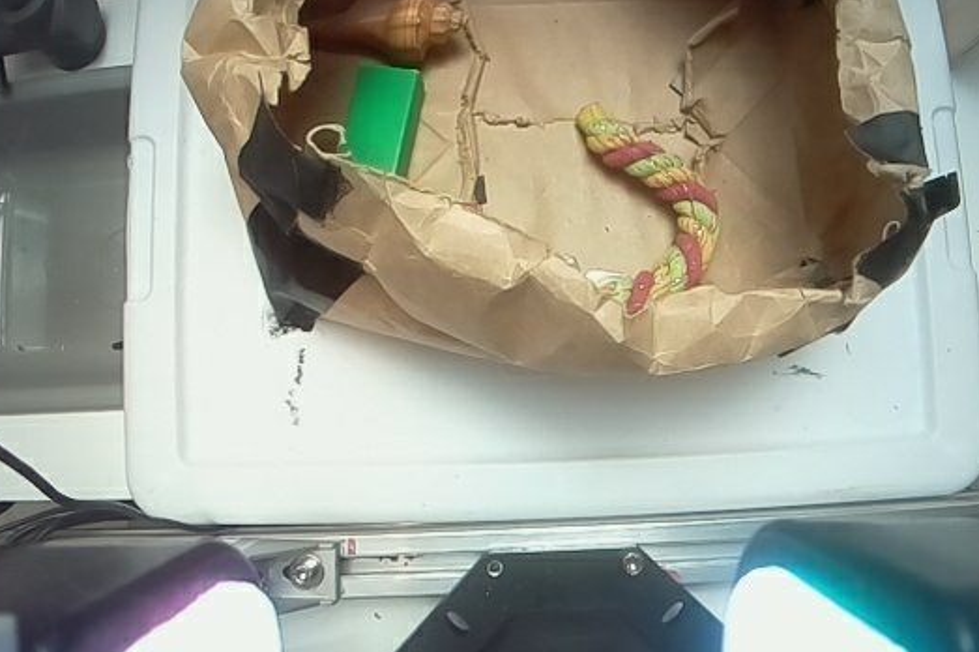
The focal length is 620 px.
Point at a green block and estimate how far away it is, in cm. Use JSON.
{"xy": [384, 113], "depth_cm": 28.6}
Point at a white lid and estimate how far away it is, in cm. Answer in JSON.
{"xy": [569, 429], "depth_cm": 28.6}
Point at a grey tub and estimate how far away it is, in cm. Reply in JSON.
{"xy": [27, 240], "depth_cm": 30.4}
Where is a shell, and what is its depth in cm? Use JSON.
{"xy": [405, 25], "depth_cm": 27.4}
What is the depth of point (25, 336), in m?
0.299
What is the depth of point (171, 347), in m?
0.291
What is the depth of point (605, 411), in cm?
28.7
